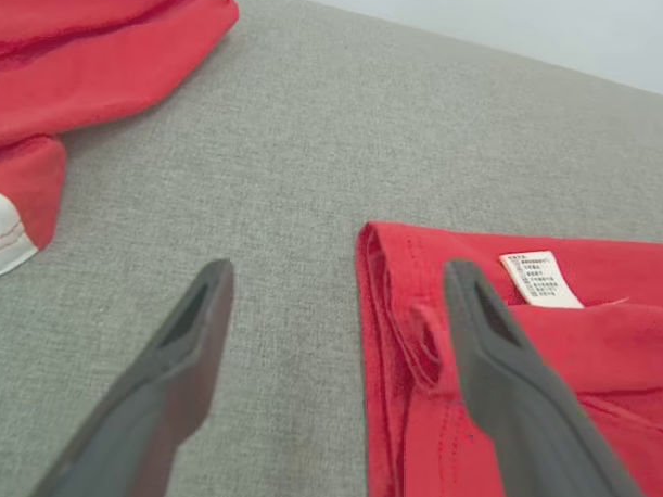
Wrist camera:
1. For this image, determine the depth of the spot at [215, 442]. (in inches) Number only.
6.4
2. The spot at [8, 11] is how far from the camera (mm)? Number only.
211
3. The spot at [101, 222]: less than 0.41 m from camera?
Yes
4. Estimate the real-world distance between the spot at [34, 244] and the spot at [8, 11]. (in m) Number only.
0.106
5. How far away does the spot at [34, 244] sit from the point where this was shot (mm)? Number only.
180
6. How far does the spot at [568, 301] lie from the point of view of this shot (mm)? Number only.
208
